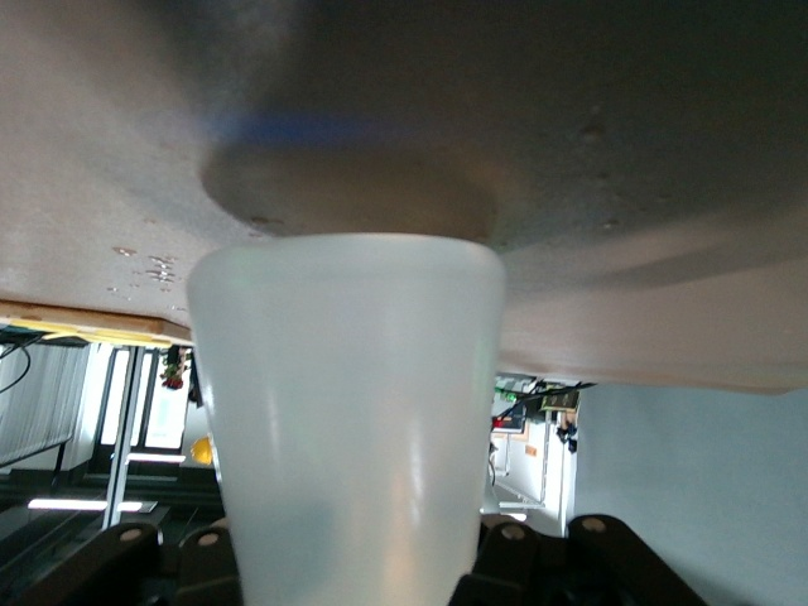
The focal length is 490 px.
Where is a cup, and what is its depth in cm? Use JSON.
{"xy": [346, 347], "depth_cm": 8.4}
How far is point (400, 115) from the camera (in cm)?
6.1
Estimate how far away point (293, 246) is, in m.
0.08
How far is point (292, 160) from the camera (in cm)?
7.8
